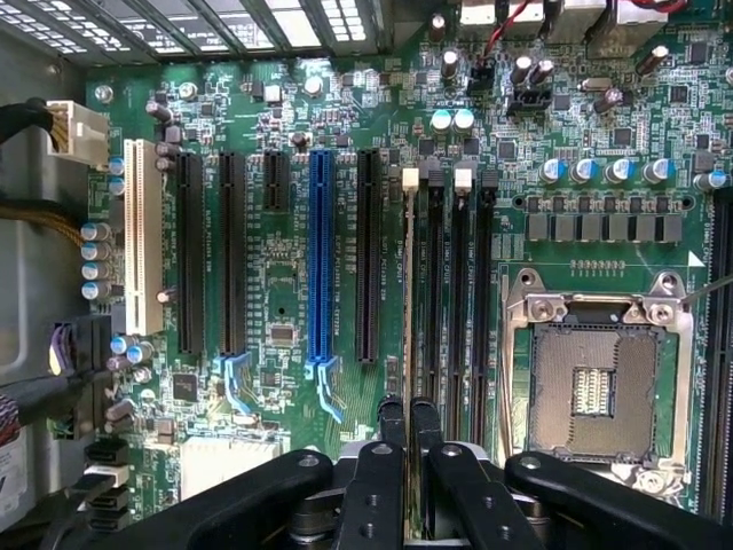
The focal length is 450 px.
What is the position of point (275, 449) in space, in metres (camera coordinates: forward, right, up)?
(0.205, -0.041, -0.078)

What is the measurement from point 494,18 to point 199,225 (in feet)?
0.49

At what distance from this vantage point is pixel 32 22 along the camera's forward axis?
170 mm

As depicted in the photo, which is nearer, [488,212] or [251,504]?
[251,504]

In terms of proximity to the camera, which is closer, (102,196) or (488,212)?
(488,212)

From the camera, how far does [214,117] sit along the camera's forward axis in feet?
0.67

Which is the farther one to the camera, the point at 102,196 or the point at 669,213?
the point at 102,196

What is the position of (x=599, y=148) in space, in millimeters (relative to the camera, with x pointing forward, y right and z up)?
(184, 96, 54)

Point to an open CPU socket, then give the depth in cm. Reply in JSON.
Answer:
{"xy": [594, 384], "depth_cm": 18.8}

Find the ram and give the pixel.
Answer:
[407,299]

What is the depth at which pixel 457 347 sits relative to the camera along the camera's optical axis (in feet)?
0.63

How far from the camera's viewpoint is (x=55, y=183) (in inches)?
8.02

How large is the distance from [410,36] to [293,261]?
4.31 inches

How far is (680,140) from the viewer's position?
0.18 m

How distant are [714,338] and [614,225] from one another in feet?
0.21

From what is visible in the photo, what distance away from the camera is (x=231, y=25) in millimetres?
174

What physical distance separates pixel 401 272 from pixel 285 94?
0.09 metres

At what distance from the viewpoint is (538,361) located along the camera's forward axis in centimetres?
19.0

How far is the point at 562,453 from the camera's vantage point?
0.623 feet
